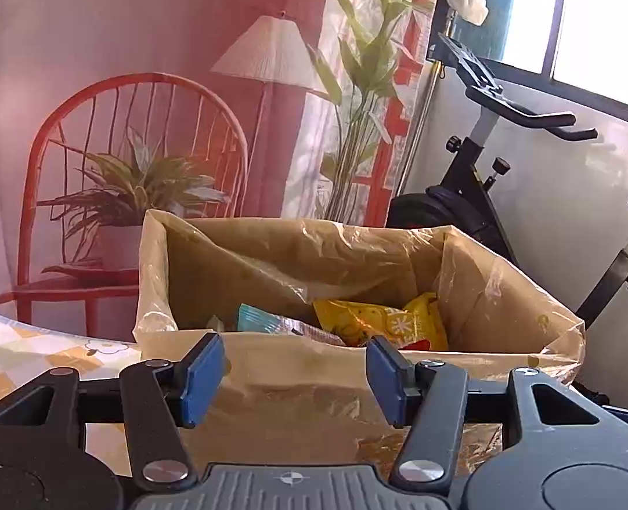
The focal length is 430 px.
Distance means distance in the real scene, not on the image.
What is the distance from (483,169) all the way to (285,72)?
0.977 m

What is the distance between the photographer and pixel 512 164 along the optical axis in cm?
139.4

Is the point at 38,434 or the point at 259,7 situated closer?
the point at 38,434

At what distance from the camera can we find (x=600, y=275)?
1.162 metres

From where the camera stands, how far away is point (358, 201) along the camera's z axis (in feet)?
3.503

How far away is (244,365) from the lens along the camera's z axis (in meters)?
0.181

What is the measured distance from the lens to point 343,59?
32.75 inches

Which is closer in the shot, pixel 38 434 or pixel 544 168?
pixel 38 434

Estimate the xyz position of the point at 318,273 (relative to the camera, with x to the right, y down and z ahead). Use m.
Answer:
(0.004, 0.017, 0.394)

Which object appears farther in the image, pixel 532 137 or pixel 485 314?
pixel 532 137

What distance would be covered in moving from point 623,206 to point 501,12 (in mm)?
920

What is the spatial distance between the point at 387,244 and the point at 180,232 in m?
0.189

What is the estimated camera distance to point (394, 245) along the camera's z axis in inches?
15.98

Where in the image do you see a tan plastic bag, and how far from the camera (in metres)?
(301, 389), 0.189 metres

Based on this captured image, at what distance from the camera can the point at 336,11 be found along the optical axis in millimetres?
759

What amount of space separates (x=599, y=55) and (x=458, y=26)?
0.614 metres

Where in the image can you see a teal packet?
(260, 319)

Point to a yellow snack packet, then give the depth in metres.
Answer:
(382, 322), 0.359 metres

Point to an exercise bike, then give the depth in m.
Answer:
(475, 189), 1.233 m

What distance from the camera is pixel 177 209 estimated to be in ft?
2.357

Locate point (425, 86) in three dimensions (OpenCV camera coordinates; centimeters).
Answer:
(43.3, -63.9, 153.4)
